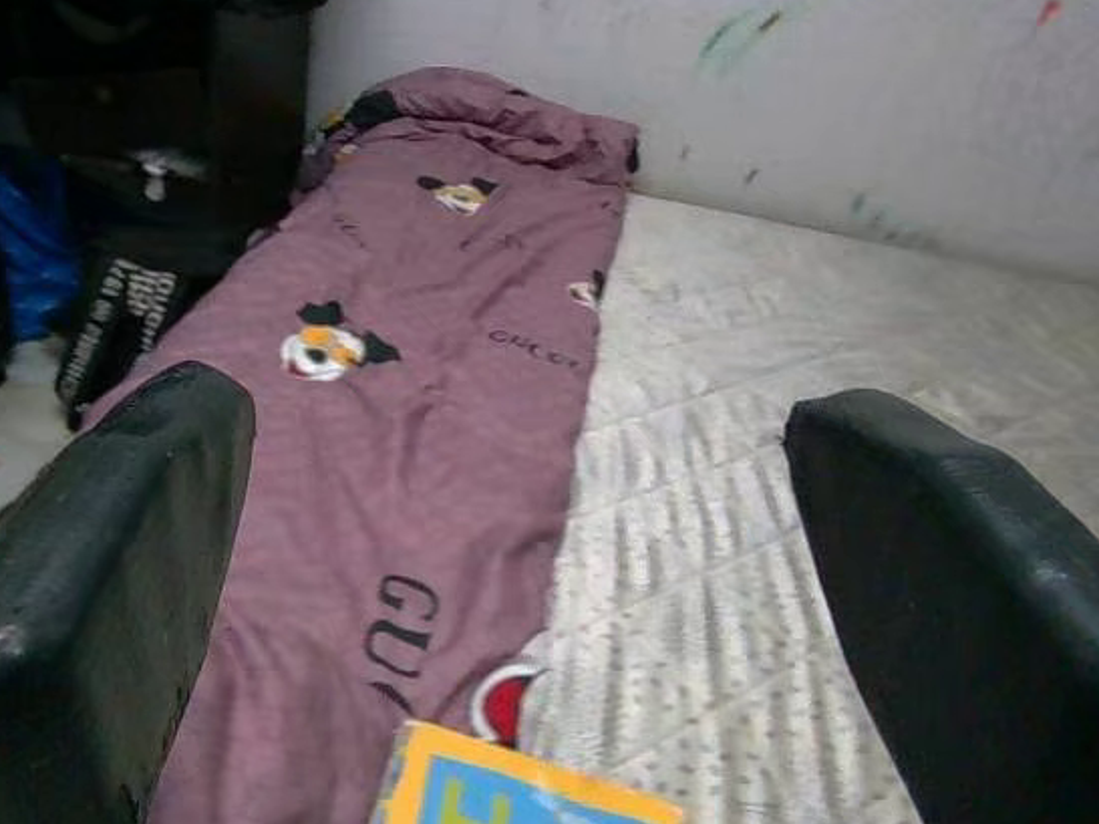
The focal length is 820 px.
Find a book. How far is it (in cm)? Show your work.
Pixel: (518, 814)
Opposite edges: (381, 793), (647, 793)
Span in the image = 647 - 381 = 266 px
Actual span ≈ 15.0 cm
Depth = focal length × actual span / span in the image = 820 × 15.0 / 266 = 46.2 cm
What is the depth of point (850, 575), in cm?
8.8
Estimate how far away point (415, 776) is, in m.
0.444
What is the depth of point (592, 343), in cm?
90.3
